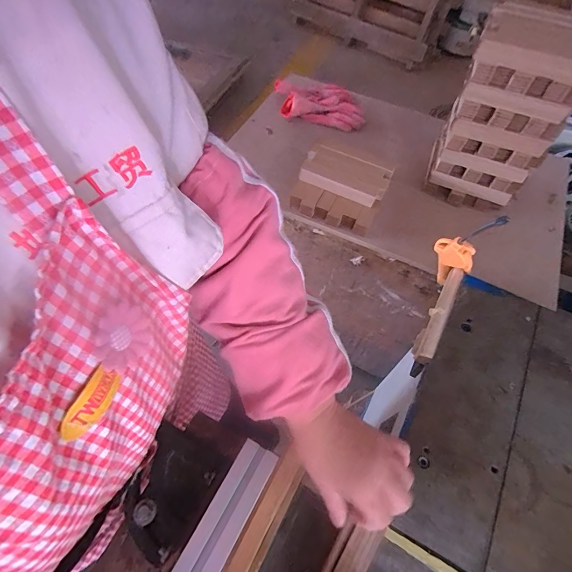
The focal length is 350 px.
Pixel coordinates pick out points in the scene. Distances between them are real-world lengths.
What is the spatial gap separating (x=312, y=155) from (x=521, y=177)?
0.397 m

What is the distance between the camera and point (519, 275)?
0.730 meters

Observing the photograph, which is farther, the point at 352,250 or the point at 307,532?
the point at 352,250

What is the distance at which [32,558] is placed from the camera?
18.2 centimetres

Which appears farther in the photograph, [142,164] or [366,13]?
[366,13]

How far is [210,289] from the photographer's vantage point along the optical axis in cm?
31.3

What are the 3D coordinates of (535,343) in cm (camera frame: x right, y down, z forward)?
(34.6, 7.9, 48.5)

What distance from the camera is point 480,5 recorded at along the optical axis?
2.084 meters

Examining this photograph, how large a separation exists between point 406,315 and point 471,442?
0.426 metres

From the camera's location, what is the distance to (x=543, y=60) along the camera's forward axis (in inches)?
19.58

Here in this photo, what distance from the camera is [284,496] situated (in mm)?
361

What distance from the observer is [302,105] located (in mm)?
851

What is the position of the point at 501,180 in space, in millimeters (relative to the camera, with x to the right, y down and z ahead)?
(410, -202, 665)

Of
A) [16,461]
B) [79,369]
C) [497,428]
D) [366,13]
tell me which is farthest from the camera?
[366,13]

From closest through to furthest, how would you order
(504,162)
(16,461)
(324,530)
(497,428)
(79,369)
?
1. (16,461)
2. (79,369)
3. (324,530)
4. (497,428)
5. (504,162)

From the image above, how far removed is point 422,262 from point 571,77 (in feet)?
1.120

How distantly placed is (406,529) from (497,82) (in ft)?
2.149

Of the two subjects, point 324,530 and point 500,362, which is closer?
point 324,530

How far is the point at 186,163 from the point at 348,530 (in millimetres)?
363

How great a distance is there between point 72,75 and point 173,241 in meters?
0.094

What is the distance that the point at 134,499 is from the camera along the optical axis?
37.8 centimetres

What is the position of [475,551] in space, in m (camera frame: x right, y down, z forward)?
(0.198, 0.277, 0.369)

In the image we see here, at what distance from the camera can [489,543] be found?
14.70 inches
